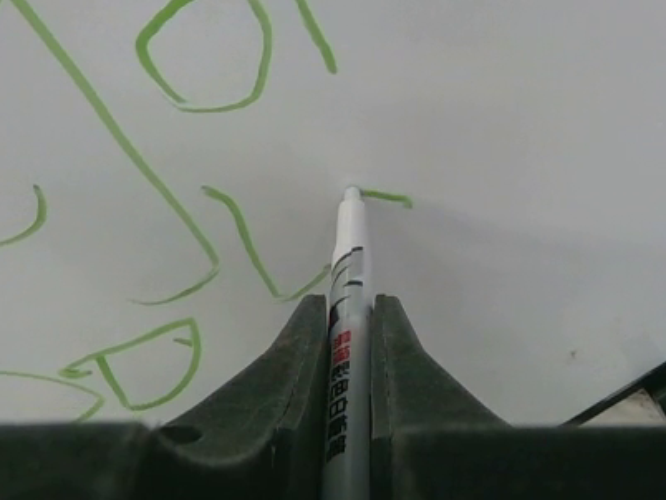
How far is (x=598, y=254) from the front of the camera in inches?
8.47

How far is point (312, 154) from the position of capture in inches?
7.16

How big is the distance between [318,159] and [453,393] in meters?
0.10

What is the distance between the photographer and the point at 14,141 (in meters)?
0.17

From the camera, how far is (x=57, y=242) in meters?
0.19

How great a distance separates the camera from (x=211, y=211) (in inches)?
7.39

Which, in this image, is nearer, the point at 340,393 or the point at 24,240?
the point at 340,393

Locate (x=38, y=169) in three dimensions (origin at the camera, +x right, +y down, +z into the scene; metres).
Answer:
(-0.076, -0.021, 0.174)

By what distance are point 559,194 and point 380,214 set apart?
0.188 ft

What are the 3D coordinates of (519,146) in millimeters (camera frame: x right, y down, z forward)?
(55, -31, 189)

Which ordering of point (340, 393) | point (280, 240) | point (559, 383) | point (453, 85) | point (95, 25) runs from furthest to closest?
point (559, 383), point (280, 240), point (453, 85), point (95, 25), point (340, 393)

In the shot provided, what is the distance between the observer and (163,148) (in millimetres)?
175

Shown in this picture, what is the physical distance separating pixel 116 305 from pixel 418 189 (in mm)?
97

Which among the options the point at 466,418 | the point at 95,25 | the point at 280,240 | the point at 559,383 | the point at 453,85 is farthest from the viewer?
the point at 559,383

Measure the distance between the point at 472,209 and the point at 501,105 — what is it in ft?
0.11

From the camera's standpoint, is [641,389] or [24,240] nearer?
[24,240]

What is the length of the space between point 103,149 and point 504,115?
11.0cm

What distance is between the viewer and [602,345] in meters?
0.24

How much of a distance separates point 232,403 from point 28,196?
0.12 meters

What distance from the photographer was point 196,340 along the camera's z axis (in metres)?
0.21

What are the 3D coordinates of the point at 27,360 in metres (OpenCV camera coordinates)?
(-0.094, 0.034, 0.208)

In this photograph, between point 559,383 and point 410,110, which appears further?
point 559,383

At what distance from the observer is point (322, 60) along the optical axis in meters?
0.17
